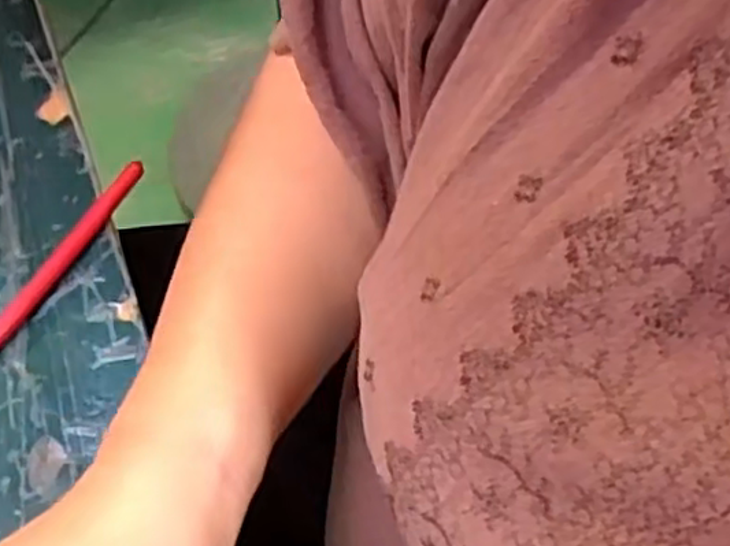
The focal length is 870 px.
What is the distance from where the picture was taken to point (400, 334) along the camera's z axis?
223 millimetres

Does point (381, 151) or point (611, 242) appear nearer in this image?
point (611, 242)

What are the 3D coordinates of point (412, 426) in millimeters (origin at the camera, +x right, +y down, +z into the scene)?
(12, 38, 213)

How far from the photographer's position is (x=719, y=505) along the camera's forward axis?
15.8 centimetres

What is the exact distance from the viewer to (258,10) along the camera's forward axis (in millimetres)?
1447

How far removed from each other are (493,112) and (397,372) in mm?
68

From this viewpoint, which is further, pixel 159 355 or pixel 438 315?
pixel 159 355

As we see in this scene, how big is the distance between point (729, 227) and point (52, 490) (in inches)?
10.03

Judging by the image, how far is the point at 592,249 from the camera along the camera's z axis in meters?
0.182

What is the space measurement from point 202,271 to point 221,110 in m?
0.987

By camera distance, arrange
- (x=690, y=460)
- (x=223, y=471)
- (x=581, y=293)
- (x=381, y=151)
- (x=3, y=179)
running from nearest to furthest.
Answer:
(x=690, y=460)
(x=581, y=293)
(x=223, y=471)
(x=381, y=151)
(x=3, y=179)

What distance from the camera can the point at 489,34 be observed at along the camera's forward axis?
0.224 m

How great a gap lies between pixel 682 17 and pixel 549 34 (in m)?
0.030

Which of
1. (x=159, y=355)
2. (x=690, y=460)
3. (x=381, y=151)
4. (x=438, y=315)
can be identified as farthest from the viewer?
(x=381, y=151)

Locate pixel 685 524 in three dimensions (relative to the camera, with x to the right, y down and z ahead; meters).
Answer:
(0.061, 0.048, 0.167)

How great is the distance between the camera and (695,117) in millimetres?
171

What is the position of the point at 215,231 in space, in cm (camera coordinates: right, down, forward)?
(-5.3, -1.4, 30.5)

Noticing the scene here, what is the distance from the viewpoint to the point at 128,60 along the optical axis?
1296mm

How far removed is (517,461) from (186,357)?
0.378 feet

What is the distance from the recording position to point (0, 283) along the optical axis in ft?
1.166

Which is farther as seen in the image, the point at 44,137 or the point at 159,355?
the point at 44,137

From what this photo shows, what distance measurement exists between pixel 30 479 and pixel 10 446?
1.6 centimetres

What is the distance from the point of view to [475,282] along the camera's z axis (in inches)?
7.99
